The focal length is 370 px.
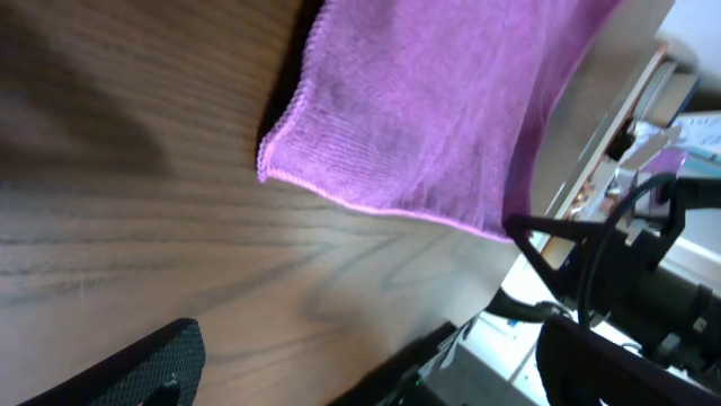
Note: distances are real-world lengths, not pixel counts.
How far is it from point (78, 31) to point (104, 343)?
0.105 meters

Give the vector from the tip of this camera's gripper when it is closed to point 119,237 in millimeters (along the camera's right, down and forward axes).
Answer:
(-75, -23, 18)

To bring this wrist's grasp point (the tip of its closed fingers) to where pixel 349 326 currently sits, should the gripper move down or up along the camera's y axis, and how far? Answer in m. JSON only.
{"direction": "down", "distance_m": 0.068}

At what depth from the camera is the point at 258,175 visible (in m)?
0.142

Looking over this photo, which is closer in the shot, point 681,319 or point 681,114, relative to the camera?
point 681,319

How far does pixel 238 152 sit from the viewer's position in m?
0.131

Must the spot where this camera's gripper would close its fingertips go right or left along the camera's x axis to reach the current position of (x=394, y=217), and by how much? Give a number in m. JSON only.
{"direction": "right", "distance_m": 0.024}

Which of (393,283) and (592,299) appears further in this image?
(393,283)

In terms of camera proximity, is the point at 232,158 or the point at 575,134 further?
the point at 575,134

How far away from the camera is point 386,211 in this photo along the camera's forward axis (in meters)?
0.231

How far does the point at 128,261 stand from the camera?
4.73 inches

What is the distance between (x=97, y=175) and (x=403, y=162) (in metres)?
0.151

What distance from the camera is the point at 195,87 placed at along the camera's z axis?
107mm

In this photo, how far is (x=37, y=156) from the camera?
8.7cm

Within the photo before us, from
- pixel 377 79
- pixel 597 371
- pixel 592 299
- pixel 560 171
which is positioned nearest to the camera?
pixel 597 371

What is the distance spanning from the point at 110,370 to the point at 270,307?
0.441 ft

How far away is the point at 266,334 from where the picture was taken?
0.211 m

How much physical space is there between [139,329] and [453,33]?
0.200 metres

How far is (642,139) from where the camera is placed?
3.948ft

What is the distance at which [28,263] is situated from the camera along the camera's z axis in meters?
0.098

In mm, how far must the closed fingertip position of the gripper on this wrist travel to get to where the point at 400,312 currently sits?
318

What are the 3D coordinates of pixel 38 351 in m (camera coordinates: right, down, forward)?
(-0.101, 0.046, 0.113)

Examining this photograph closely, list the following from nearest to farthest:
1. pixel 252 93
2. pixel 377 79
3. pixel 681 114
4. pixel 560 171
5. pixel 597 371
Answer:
pixel 597 371
pixel 252 93
pixel 377 79
pixel 560 171
pixel 681 114

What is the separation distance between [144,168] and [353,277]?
0.571 ft

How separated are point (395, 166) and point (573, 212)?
1.204 m

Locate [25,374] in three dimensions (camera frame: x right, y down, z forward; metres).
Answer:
(-0.106, 0.054, 0.114)

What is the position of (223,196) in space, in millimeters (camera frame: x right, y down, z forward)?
(-52, -3, 136)
